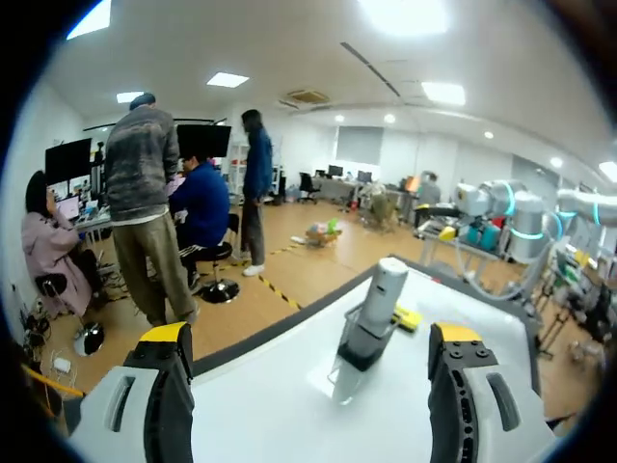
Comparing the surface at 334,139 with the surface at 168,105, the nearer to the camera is the surface at 168,105.
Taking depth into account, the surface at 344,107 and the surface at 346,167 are 2.0 m apart.
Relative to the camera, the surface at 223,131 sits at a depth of 1.8 m.
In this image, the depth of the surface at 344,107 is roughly 3.8 m.
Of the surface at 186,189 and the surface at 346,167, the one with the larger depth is the surface at 346,167.
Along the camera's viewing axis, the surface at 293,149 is 5.1 m out.
